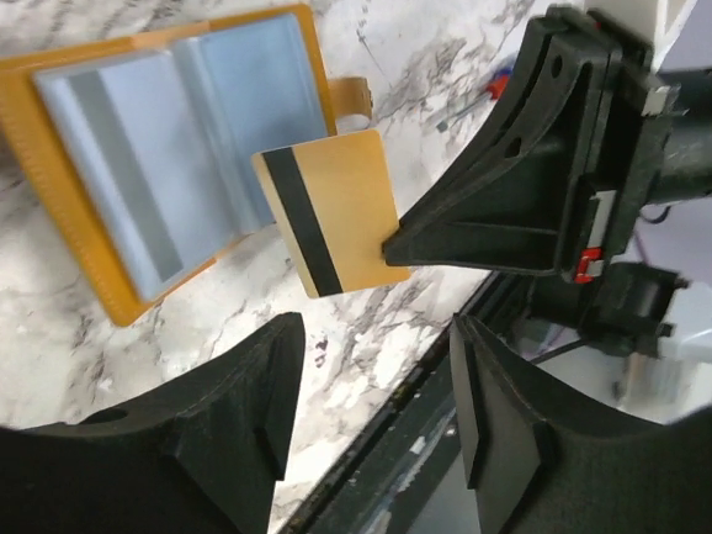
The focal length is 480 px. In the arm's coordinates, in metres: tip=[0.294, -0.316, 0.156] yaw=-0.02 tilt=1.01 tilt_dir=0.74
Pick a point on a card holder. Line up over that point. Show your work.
Card holder: at (173, 137)
Where the gripper would land: (196, 264)
Error right in the image ~ -0.004 m
Error up in the image ~ 0.057 m
Image right, in the arm's axes = (cos(yaw), sin(yaw)) = (cos(-0.02), sin(-0.02)) = (1.000, -0.020)
Image up, in the arm's axes = (-sin(yaw), cos(yaw)) = (0.020, 1.000)
Move = error right * image right + error up * image up = -0.004 * (1.000, -0.020) + 0.057 * (0.020, 1.000) = (-0.003, 0.057) m
Goal = tip + move = (0.294, -0.316) + (-0.003, 0.057) = (0.291, -0.259) m
Distance to move = sqrt((-0.003)**2 + 0.057**2) = 0.057 m
Lined up already (within 0.02 m)? 0.057 >= 0.02, so no
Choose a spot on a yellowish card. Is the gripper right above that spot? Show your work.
Yellowish card: at (330, 210)
Where the gripper would land: (196, 264)
Error right in the image ~ 0.041 m
Error up in the image ~ 0.025 m
Image right, in the arm's axes = (cos(yaw), sin(yaw)) = (cos(-0.02), sin(-0.02)) = (1.000, -0.020)
Image up, in the arm's axes = (-sin(yaw), cos(yaw)) = (0.020, 1.000)
Move = error right * image right + error up * image up = 0.041 * (1.000, -0.020) + 0.025 * (0.020, 1.000) = (0.042, 0.024) m
Goal = tip + move = (0.294, -0.316) + (0.042, 0.024) = (0.336, -0.292) m
Distance to move = sqrt(0.042**2 + 0.024**2) = 0.048 m
Lined up (within 0.02 m)? 0.048 >= 0.02, so no
